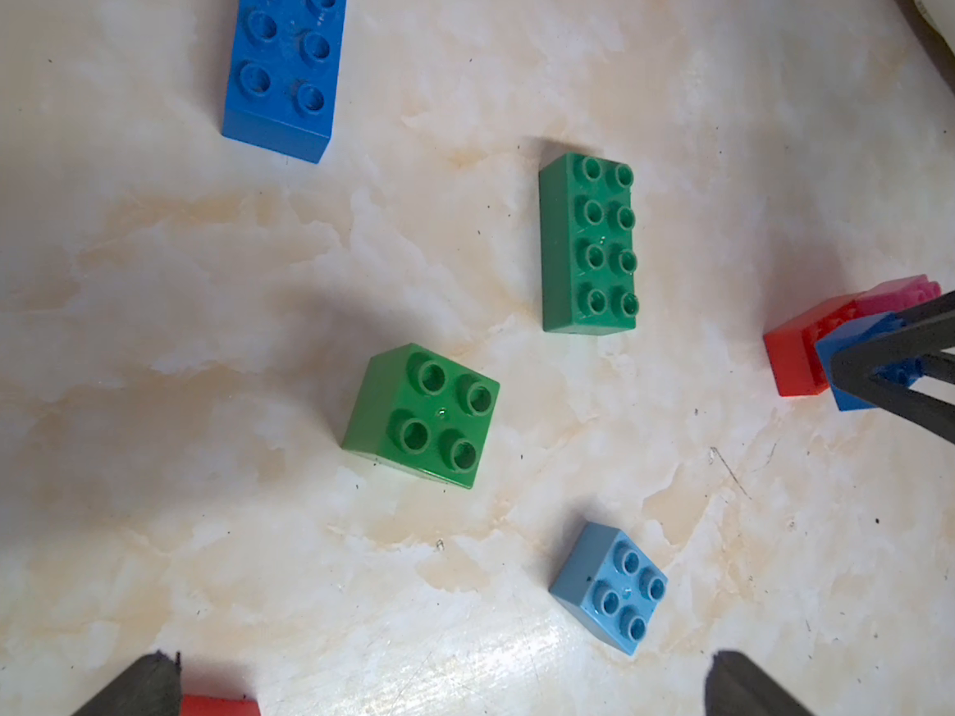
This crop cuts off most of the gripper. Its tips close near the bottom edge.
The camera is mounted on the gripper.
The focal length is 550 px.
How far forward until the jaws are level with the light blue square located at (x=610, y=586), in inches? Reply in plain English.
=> 3in.
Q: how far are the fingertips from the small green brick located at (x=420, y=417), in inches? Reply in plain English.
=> 3in from the fingertips.
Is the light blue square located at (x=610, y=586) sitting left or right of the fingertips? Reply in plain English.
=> Hmm, right.
